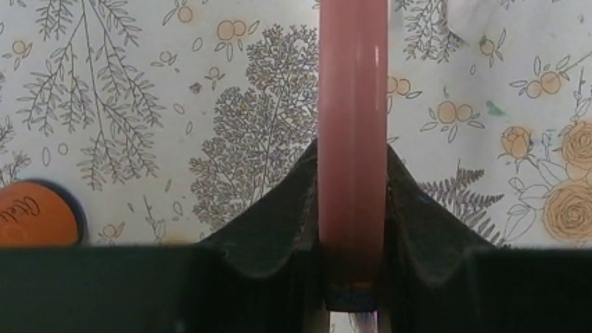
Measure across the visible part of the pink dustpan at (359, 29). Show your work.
True span ~ 1.0 cm
Edges: (320, 29), (386, 29)
Apparent span = 386 - 320 = 66 px
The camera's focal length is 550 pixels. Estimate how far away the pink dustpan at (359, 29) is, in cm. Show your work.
Depth = focal length * true span / apparent span = 550 * 1.0 / 66 = 8.3 cm
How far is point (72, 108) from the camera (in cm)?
30.9
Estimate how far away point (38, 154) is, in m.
0.313
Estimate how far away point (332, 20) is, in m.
0.085
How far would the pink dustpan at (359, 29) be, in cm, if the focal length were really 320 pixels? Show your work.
Depth = focal length * true span / apparent span = 320 * 1.0 / 66 = 4.8 cm
